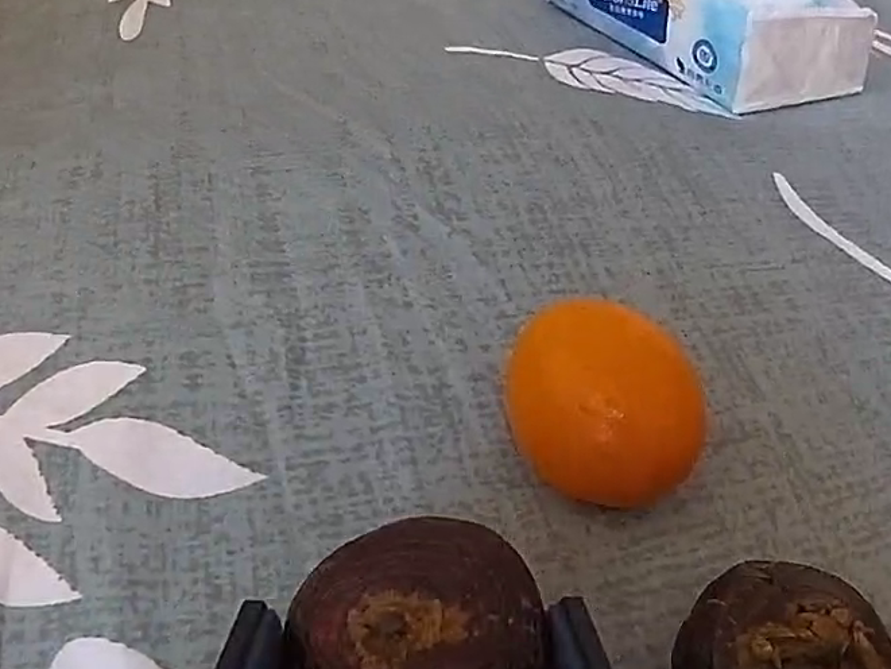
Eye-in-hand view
<question>Which is horizontally closer to the image's right edge, the orange seen at column 604, row 399 or the dark brown fruit seen at column 417, row 654?
(a) the orange
(b) the dark brown fruit</question>
<answer>a</answer>
<question>After rotating the image 180 degrees, would the orange seen at column 604, row 399 be shown higher than the dark brown fruit seen at column 417, row 654?
(a) no
(b) yes</question>
<answer>a</answer>
<question>Suppose the dark brown fruit seen at column 417, row 654 was accidentally set down in the orange seen at column 604, row 399's spot. To return it, should it go right or left in this view?
(a) right
(b) left</question>
<answer>b</answer>
